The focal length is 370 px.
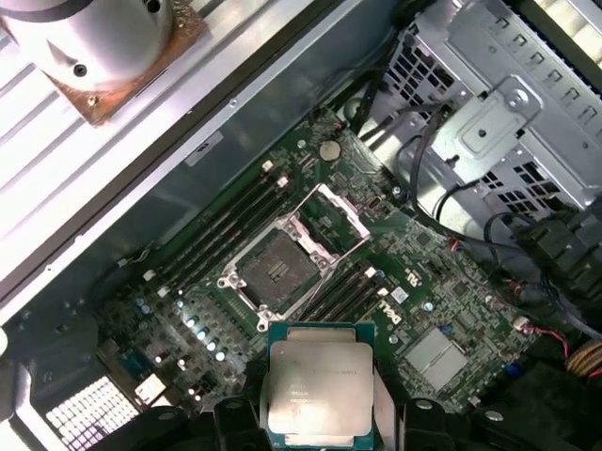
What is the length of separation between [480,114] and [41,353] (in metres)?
0.347

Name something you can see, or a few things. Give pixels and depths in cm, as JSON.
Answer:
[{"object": "dark square socket", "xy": [275, 272], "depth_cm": 35.1}, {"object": "cpu", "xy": [319, 383], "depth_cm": 15.2}]

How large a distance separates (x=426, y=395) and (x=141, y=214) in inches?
11.67

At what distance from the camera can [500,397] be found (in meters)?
0.320

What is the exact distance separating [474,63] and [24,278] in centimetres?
33.3

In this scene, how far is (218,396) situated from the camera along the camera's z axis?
34.5 cm

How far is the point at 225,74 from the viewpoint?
0.386 metres

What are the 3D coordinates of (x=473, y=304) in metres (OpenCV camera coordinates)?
(0.166, 0.072, 0.353)

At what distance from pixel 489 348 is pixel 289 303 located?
19.4 cm

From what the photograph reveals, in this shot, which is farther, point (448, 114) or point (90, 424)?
point (448, 114)

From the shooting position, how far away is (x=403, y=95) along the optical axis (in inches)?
14.32

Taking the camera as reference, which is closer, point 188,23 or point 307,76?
point 307,76

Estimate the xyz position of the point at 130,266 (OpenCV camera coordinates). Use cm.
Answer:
(-15.1, 3.3, 33.1)

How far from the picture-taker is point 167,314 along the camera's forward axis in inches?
13.82

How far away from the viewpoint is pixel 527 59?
28.0cm

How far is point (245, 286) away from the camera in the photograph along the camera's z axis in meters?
0.351

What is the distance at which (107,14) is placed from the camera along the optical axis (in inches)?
12.04
